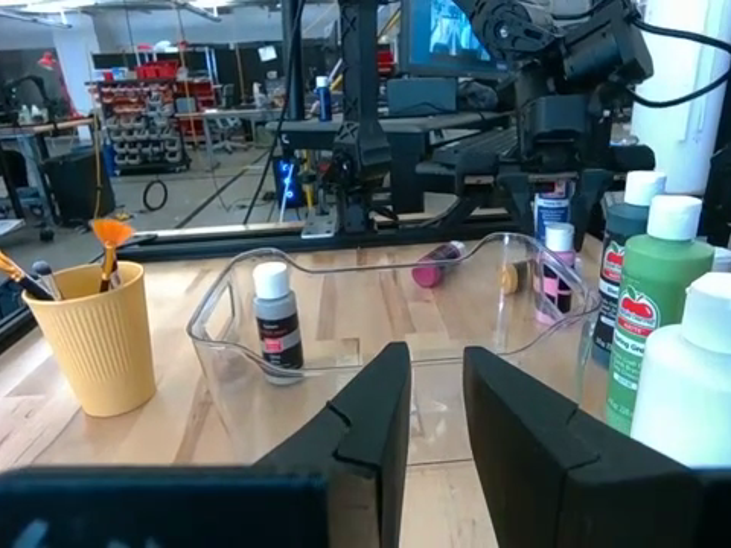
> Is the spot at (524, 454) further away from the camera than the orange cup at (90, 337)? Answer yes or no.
no
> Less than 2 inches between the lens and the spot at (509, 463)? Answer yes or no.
no
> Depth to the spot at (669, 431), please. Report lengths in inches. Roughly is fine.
7 inches
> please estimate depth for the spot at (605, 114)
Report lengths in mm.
428 millimeters
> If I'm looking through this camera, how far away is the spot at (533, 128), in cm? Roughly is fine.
43 centimeters
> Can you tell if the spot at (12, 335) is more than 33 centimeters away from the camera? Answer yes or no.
yes
